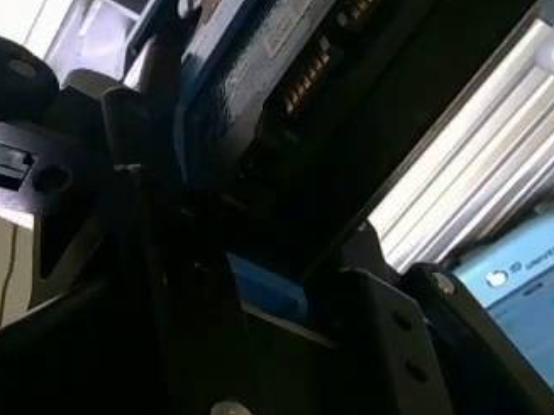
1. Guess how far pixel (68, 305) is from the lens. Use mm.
82 mm
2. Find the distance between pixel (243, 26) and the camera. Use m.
0.126 m
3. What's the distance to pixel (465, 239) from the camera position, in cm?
61.0 cm
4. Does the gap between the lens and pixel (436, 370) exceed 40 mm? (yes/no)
Yes
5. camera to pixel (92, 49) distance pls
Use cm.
45.4 cm
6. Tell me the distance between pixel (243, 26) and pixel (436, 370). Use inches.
2.7 in
